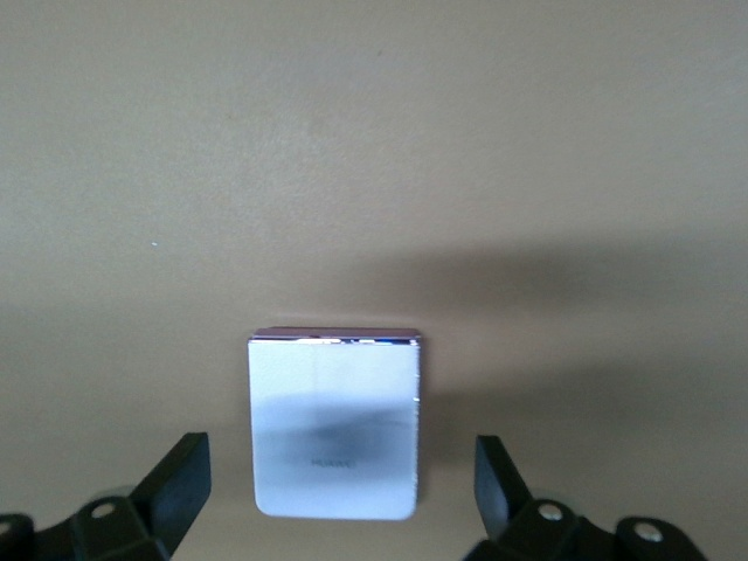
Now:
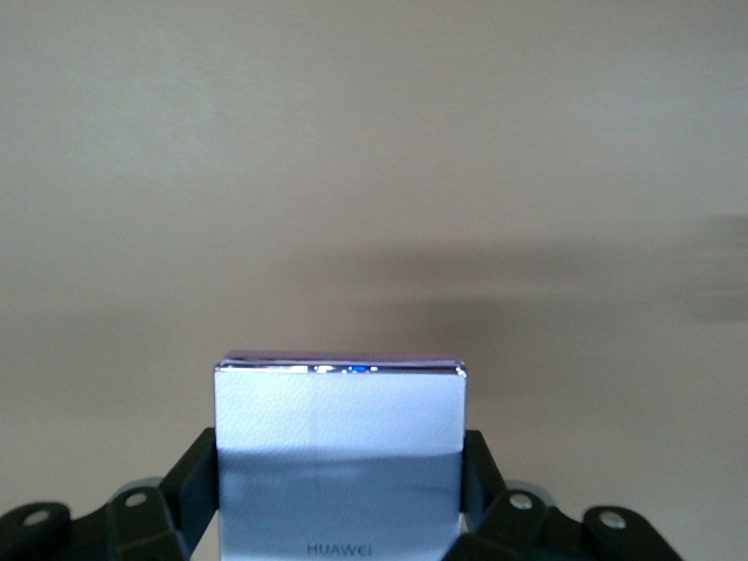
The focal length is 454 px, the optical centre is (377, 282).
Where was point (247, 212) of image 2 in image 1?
[376, 299]
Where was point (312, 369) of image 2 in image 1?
moved
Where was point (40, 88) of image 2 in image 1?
[30, 127]
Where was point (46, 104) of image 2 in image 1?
[40, 152]
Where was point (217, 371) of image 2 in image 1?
moved
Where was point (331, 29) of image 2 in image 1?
out of view
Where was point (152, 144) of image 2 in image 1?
[205, 196]
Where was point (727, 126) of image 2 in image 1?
out of view
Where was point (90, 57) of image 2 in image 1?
[100, 63]
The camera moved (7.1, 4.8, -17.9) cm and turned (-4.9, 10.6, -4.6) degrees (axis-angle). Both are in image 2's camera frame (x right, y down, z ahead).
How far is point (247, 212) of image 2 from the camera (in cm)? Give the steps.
In image 1: (376, 299)
Lens distortion: small
With the camera's turn undone = (376, 299) rotated by (4.9, -10.6, 4.6) degrees = (291, 256)
Shift in x = 291 - 247 = 44 px
Pixels from centre = 291 - 377 = -86 px
Depth = (focal length · move right - pixels from centre · move ahead) / shift = (454 · 7.1 - (-86) · (-17.9)) / 44 = (3223.4 - 1539.4) / 44 = 1684 / 44 = 38.3 cm
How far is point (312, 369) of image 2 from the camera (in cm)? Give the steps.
In image 1: it moved, so can't triangulate
Depth by eye ≈ 13.5 cm
